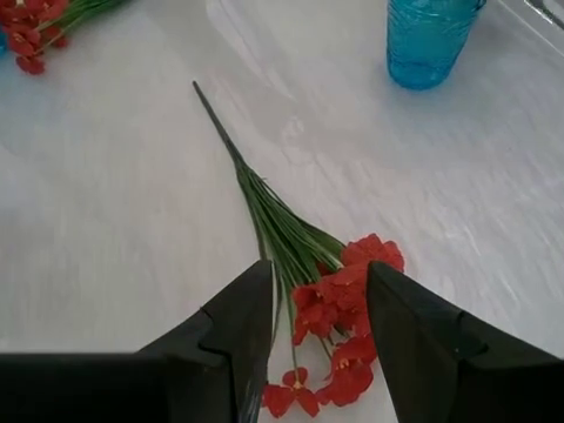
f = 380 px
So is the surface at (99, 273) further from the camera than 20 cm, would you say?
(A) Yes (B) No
(A) Yes

